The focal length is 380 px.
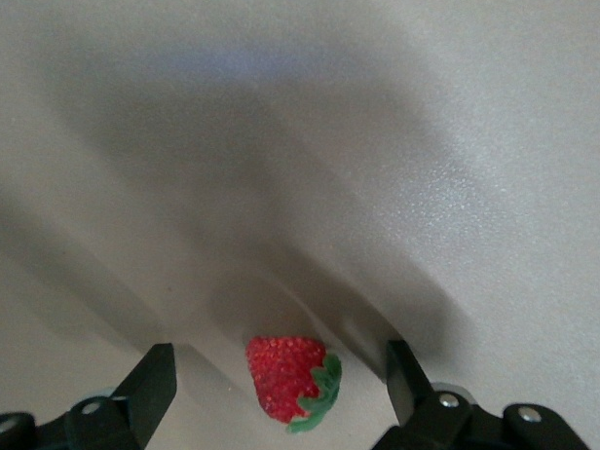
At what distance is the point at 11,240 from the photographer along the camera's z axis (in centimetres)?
14.1

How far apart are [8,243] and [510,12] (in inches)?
7.34

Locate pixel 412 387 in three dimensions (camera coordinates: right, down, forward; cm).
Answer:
(3.6, 5.1, 11.8)

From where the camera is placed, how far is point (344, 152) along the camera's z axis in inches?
4.74

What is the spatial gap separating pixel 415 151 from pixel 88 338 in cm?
14.2

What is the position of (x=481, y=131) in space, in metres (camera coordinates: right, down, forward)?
(0.056, -0.029, 0.114)

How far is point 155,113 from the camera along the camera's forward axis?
0.406 ft

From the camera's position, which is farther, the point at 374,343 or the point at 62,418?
the point at 374,343

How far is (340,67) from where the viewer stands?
0.374 ft

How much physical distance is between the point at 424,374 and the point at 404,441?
4.3cm

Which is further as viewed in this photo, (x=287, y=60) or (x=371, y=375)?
(x=371, y=375)

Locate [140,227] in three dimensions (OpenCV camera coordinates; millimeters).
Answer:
(-57, 1, 135)

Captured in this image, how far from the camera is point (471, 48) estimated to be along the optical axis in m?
0.109

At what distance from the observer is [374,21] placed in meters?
0.110

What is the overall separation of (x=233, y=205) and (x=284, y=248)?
0.023m

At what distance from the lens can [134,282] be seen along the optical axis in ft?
0.463

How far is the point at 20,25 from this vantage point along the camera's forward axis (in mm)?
121

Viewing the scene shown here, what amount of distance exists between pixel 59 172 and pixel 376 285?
118mm

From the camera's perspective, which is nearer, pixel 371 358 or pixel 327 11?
pixel 327 11

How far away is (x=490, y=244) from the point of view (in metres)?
0.123
